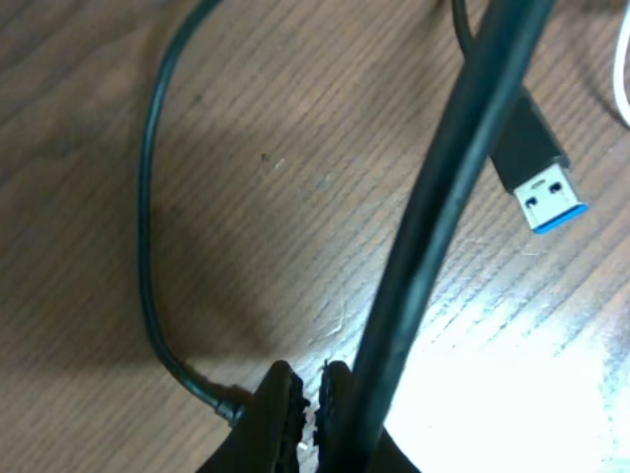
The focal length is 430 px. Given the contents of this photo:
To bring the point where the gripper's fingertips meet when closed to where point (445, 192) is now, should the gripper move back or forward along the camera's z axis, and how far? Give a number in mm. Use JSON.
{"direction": "back", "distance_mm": 40}

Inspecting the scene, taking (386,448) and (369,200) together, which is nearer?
(386,448)

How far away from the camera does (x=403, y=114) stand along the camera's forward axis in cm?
15.0

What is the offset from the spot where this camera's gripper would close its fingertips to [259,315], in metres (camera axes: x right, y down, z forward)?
(-0.017, -0.006, 0.052)

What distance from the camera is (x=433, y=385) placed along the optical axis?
15.2cm

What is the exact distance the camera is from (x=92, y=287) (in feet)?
0.470

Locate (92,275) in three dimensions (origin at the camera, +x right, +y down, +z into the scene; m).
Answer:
(-0.075, 0.013, 0.143)

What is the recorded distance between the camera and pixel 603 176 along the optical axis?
0.155 m

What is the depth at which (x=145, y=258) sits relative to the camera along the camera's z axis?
143 mm

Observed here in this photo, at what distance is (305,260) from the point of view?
148 millimetres

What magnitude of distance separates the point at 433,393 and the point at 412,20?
5.20 inches

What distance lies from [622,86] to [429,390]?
0.429ft

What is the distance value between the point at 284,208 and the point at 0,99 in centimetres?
10.1

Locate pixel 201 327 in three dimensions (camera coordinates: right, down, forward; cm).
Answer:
(-3.9, 3.1, 14.6)

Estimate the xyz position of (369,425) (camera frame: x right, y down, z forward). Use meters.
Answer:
(0.008, 0.029, 0.064)

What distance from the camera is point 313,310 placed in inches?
5.84

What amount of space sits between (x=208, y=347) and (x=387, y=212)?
78mm

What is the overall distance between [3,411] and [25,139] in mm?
92

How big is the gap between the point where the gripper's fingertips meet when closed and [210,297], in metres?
0.062

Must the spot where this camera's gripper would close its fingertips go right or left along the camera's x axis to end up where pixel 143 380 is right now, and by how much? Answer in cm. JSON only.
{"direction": "left", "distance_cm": 5.7}

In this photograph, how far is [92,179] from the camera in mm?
143

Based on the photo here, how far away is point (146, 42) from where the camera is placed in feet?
0.470

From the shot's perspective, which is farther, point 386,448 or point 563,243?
point 563,243

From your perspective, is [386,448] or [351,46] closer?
[386,448]

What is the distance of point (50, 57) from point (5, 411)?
0.121m
